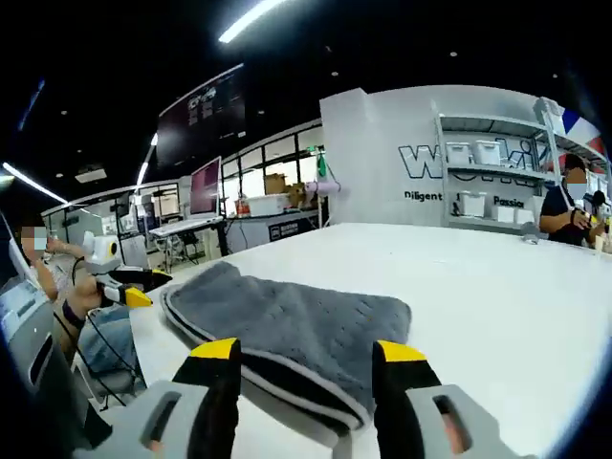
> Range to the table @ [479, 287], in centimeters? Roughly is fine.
28 cm
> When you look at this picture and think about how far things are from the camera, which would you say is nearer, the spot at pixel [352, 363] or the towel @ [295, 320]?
the spot at pixel [352, 363]
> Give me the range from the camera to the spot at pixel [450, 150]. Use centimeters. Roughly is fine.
150 cm
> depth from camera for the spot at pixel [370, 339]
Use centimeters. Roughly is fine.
17 cm
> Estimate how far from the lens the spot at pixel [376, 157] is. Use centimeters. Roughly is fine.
244 cm
